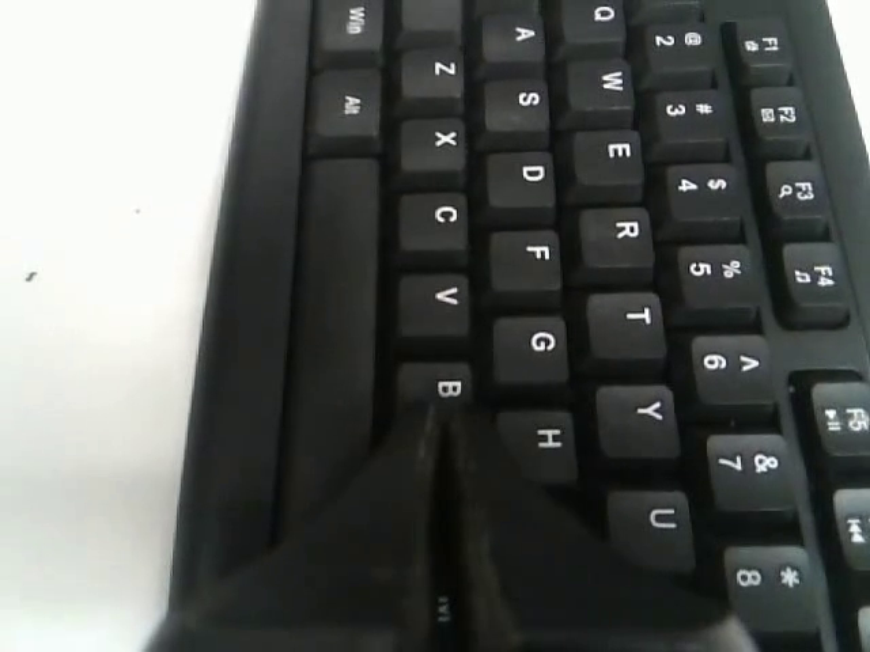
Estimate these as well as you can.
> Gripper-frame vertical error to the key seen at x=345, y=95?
Roughly 63mm up.
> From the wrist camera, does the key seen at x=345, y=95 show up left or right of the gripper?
I'm going with left.
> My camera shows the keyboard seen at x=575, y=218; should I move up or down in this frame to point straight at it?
Up.
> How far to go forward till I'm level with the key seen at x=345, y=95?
Approximately 61mm.
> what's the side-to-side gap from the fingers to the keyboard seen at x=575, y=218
Probably 29mm right.
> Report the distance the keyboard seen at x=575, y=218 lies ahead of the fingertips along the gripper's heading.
The keyboard seen at x=575, y=218: 38mm.
